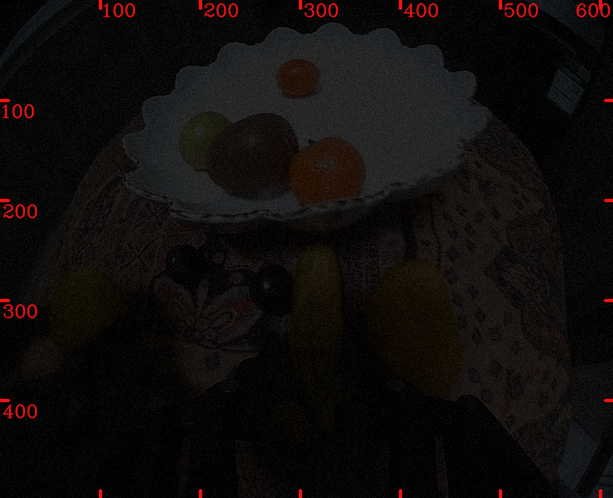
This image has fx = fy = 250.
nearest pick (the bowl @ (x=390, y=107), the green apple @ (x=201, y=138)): The green apple.
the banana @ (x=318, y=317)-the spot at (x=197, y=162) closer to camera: The banana @ (x=318, y=317).
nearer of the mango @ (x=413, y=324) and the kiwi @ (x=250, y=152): The mango.
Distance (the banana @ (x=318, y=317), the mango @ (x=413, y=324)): 45 mm.
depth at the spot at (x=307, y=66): 211 mm.
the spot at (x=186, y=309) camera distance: 157 mm.
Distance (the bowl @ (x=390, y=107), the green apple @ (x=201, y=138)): 170 mm.
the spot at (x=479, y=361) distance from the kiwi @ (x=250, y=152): 188 mm.
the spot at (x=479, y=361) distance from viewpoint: 114 mm.
